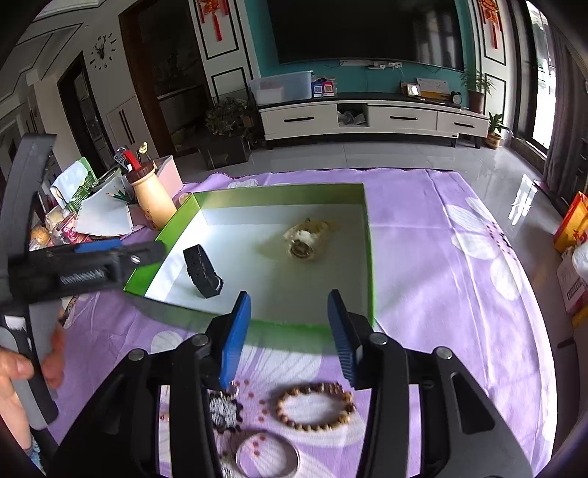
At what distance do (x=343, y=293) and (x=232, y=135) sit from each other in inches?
67.71

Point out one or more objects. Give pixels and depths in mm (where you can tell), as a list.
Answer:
- plain silver bangle (267, 456)
- brown wooden bead bracelet (315, 406)
- purple flowered cloth (441, 239): 285 mm

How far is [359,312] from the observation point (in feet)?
0.752

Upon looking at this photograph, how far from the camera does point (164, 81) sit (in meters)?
2.578

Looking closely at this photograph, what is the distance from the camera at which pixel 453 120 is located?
1.320 meters

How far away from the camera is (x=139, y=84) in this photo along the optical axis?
164.2 cm

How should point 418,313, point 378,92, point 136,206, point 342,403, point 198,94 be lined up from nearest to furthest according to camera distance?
point 342,403
point 418,313
point 136,206
point 378,92
point 198,94

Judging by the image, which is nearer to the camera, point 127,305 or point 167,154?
point 127,305

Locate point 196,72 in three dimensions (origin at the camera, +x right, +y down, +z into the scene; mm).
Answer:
(-1513, -2672, 2662)

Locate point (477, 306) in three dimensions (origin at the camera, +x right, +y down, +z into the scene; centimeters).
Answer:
(23.0, 8.2, 19.7)

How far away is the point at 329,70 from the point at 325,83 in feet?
0.749

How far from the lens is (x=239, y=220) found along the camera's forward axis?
378 millimetres

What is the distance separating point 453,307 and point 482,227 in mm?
183

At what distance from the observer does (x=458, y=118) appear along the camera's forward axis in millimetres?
1291

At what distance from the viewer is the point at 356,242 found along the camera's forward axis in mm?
306

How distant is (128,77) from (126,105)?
0.373 meters

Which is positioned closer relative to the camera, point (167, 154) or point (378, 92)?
point (378, 92)

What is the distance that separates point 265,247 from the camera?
1.097 ft
